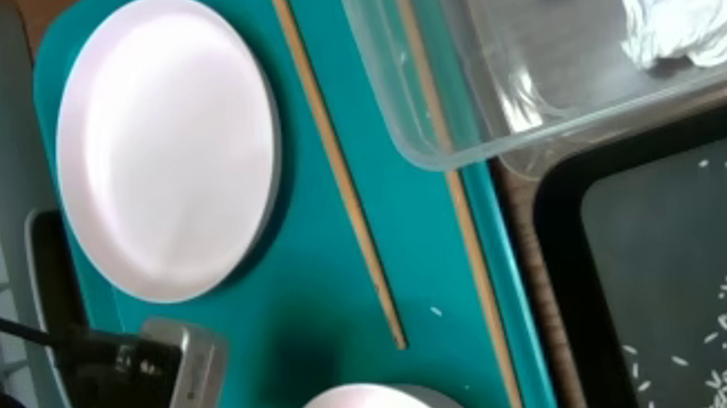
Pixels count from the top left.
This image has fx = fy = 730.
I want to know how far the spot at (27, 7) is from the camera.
Estimated at 54.3 centimetres.

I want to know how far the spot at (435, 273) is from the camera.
Estimated at 37.3 centimetres.

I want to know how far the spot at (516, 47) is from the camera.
Estimated at 35.0 centimetres.

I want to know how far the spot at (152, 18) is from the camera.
Estimated at 45.7 centimetres.

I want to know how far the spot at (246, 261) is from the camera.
Estimated at 43.6 centimetres.

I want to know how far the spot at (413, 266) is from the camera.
Estimated at 37.9 centimetres.

